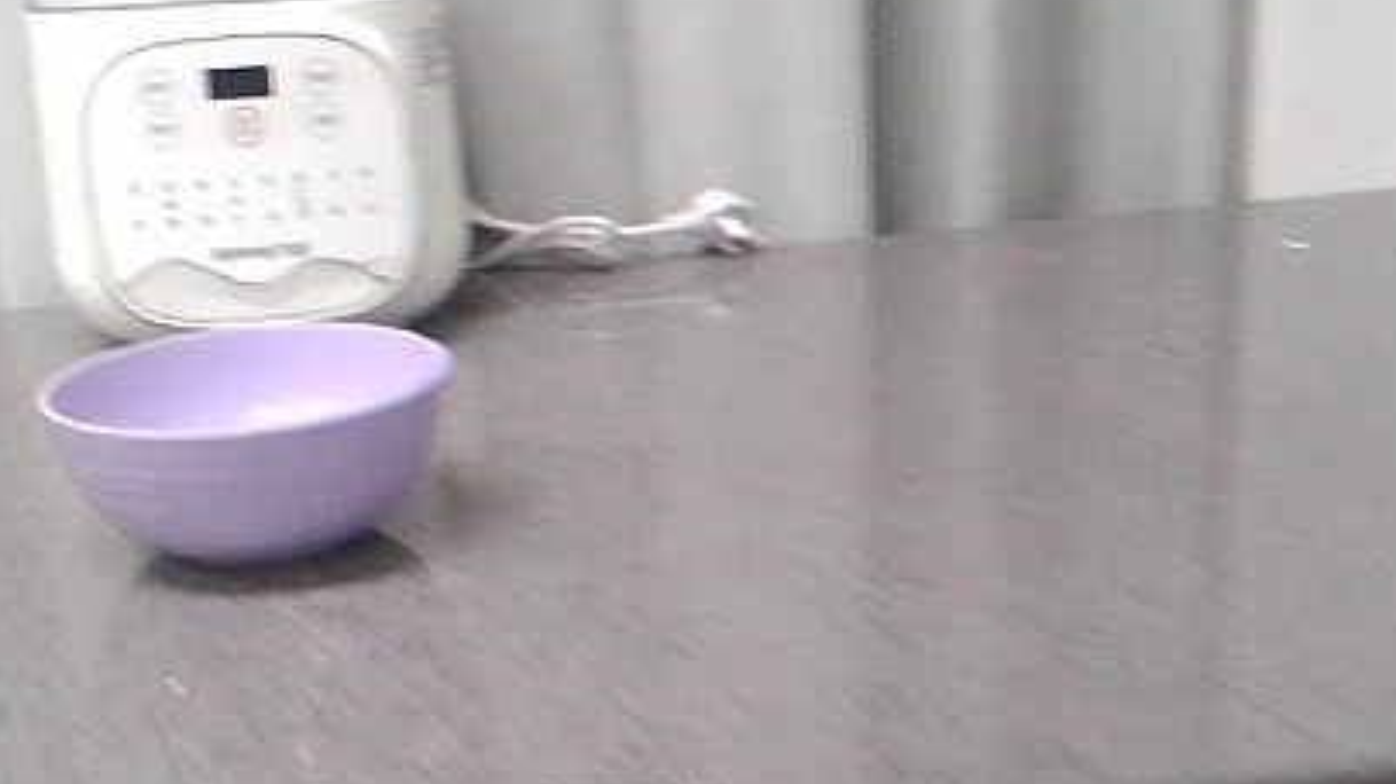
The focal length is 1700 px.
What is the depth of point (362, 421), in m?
0.518
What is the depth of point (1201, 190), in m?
1.040
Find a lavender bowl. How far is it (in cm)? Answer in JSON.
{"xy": [225, 445], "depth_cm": 50.4}
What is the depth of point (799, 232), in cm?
101.3
